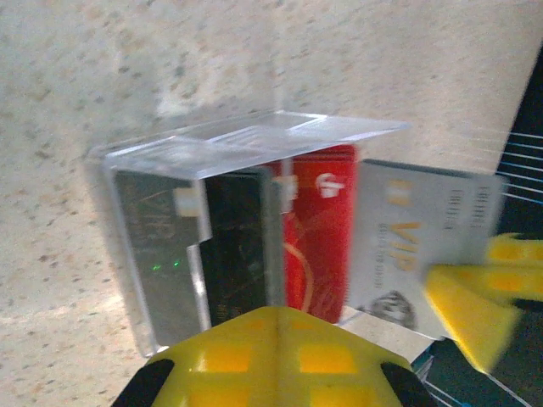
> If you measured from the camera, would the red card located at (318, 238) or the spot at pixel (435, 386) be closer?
The red card located at (318, 238).
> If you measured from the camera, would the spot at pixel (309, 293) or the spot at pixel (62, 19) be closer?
The spot at pixel (62, 19).
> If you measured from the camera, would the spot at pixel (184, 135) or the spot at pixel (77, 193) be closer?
The spot at pixel (77, 193).
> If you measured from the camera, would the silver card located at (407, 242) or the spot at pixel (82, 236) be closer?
The spot at pixel (82, 236).
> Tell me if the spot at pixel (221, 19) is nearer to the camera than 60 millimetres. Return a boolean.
False
